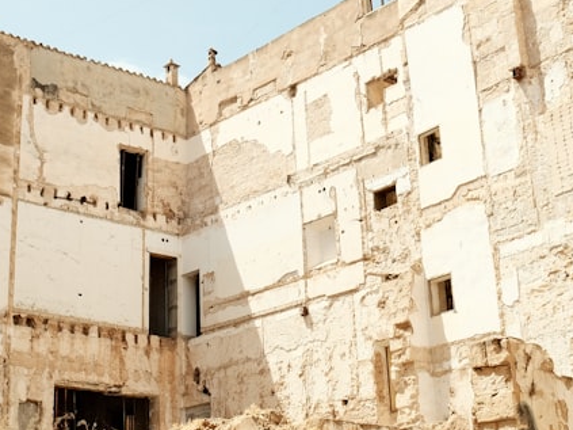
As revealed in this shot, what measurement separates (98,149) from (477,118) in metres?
8.05

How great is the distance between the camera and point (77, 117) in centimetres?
2168

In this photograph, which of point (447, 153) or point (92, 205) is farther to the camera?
point (92, 205)

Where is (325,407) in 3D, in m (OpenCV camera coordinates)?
(0.65, 3.24, 18.56)

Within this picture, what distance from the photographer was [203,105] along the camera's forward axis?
23.2m

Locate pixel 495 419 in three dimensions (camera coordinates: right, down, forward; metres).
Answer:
(2.10, 2.07, 11.31)

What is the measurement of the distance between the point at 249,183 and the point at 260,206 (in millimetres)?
631

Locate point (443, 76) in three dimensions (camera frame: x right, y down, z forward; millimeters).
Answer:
(2593, -2297, 18239)

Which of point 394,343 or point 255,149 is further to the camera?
point 255,149

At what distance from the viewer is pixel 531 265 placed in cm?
1606

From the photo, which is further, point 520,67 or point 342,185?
point 342,185

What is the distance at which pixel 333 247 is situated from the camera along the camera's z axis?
19579mm

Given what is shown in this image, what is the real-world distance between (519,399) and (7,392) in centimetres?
1048

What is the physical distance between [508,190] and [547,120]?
1188 millimetres

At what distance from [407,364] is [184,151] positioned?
7.91 meters

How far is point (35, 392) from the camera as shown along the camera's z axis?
19.1 meters

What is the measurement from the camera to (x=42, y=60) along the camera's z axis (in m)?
21.6

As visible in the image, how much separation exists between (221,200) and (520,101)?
719cm

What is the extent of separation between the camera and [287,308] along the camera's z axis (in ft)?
64.9

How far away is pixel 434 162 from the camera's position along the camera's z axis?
1813cm

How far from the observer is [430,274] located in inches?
698
